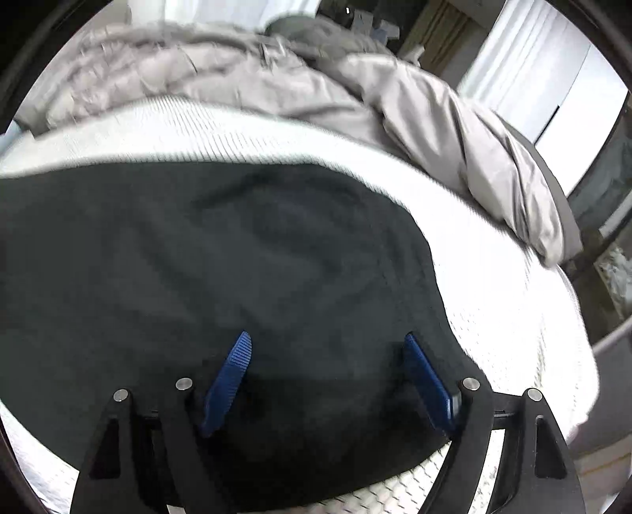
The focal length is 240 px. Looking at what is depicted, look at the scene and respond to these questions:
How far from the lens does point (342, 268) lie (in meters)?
0.16

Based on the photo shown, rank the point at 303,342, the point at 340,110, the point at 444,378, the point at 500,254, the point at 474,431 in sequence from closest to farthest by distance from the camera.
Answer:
the point at 474,431, the point at 444,378, the point at 303,342, the point at 500,254, the point at 340,110

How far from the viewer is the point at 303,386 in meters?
0.11

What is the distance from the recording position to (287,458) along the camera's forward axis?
0.294 ft

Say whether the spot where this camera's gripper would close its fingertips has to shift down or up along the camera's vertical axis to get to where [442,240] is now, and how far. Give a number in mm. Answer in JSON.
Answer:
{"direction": "up", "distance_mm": 78}

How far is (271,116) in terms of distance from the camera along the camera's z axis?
41.4 centimetres

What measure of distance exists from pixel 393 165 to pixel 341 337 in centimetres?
37.4

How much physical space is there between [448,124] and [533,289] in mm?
334

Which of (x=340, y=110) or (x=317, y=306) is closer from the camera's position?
(x=317, y=306)

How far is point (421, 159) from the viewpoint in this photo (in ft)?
1.42

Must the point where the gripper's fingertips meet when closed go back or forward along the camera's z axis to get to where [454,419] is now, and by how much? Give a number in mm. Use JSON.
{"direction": "back", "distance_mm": 68}

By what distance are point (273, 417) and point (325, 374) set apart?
0.04m

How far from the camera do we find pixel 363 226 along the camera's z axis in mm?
180

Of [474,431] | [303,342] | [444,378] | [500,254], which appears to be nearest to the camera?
[474,431]

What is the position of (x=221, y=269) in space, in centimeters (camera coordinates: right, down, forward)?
(-6.5, -0.2, 14.6)

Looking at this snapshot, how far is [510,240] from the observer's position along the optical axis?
367mm

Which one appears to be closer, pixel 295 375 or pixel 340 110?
pixel 295 375

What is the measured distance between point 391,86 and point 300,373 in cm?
52.8

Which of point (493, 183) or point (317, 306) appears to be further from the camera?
point (493, 183)

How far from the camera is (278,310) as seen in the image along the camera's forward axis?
13.7cm

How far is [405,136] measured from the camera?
41.3 cm

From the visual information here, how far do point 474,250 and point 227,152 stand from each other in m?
0.37

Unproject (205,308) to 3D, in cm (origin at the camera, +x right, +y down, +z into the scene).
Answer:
(-6.9, 2.1, 12.9)

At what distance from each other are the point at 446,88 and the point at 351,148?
0.26m

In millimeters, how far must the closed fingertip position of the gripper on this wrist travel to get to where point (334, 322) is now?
12

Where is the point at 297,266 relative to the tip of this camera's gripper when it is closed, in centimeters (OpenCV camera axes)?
(-1.8, -4.1, 2.7)

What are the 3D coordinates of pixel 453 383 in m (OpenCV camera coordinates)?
(0.047, 0.040, 0.074)
